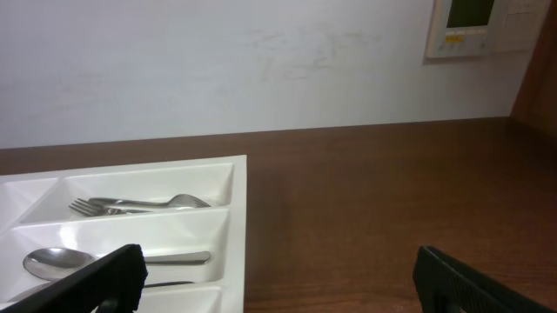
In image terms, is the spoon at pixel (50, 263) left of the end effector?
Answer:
Yes.
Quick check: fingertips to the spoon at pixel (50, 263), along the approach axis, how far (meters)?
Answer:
0.149
